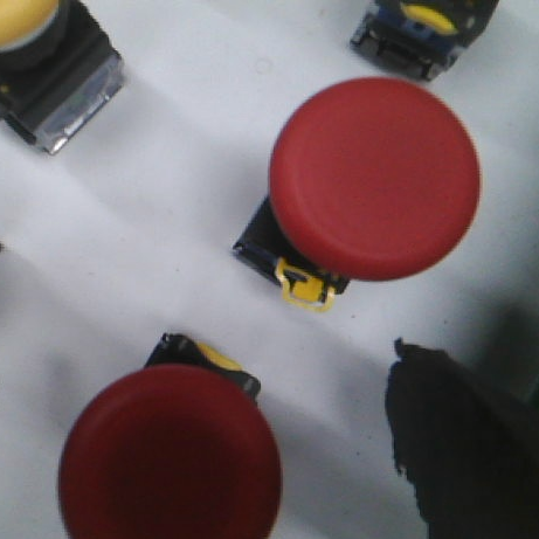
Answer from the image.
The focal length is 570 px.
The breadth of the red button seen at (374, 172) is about 4 cm.
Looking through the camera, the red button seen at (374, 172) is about 10 cm away.
